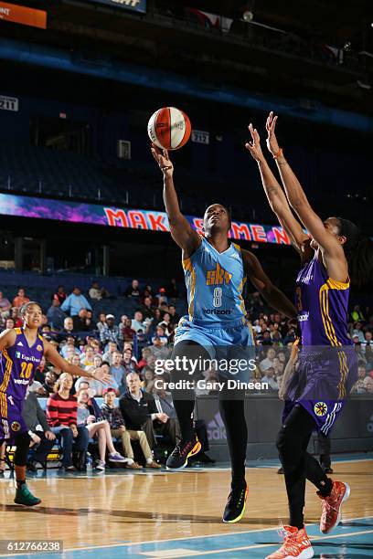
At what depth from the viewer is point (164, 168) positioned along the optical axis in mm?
5758

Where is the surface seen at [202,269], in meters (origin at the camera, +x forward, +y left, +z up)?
(6.00, -0.12, 0.07)

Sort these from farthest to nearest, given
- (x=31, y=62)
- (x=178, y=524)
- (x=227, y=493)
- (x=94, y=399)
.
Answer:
(x=31, y=62) → (x=94, y=399) → (x=227, y=493) → (x=178, y=524)

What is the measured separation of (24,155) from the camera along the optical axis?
82.8 ft

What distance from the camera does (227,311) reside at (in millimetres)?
5988

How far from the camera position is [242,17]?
2677 cm

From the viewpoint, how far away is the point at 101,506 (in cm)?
896

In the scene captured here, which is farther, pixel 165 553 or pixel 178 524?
pixel 178 524

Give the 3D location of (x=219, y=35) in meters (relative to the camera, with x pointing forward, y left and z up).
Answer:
(24.56, -1.05, 7.69)

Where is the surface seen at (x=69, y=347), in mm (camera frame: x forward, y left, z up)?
(14977, 2251, -1305)

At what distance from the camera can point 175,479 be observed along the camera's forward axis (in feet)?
38.7

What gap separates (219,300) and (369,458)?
35.2 ft

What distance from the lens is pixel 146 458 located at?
13156 millimetres

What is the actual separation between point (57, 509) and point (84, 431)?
12.4ft

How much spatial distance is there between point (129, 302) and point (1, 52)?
836 centimetres

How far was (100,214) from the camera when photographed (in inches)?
951

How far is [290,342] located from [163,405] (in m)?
7.09

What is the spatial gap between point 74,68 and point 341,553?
68.9ft

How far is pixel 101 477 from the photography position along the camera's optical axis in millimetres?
11898

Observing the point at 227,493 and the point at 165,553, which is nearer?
the point at 165,553

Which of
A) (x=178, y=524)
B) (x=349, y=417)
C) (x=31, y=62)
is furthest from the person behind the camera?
(x=31, y=62)

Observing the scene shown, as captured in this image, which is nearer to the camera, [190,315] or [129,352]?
[190,315]

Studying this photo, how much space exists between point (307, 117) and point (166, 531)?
78.0 feet
